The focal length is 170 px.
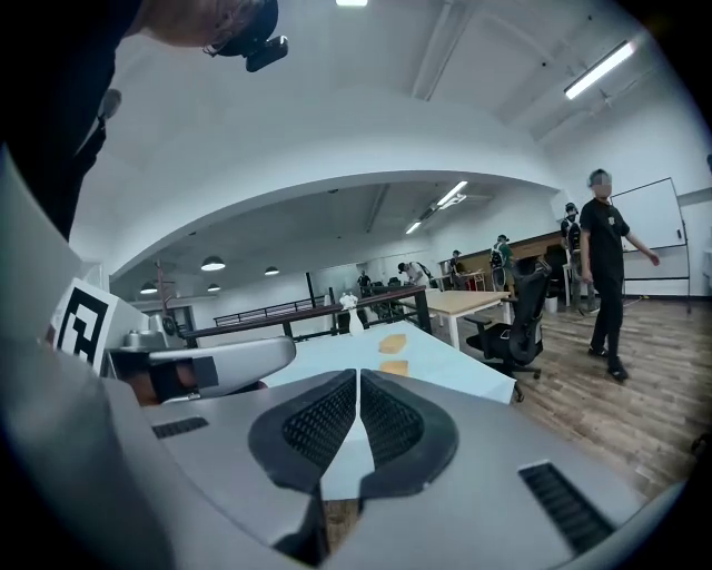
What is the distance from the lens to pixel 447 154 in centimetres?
148.3

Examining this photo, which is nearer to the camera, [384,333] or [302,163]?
[384,333]

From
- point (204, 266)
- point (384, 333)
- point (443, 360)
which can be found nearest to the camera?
point (443, 360)

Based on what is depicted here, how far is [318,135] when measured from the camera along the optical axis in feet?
4.592

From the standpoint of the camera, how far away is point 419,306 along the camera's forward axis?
1496mm

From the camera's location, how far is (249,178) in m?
1.356

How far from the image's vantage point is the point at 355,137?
1427 mm

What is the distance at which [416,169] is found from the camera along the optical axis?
4.774 feet

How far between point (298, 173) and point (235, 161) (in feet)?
2.650

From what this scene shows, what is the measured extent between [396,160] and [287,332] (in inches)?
77.30

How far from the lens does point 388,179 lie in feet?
5.164

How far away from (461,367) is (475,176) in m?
2.184

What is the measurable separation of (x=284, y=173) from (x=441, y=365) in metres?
1.915

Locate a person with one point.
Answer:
[605,273]

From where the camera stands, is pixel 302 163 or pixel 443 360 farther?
pixel 302 163

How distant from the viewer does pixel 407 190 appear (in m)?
4.134

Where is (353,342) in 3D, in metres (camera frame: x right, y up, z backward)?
(-0.037, -0.362, -1.045)

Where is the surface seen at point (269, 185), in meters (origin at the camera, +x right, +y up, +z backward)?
(-0.855, 0.963, -1.370)
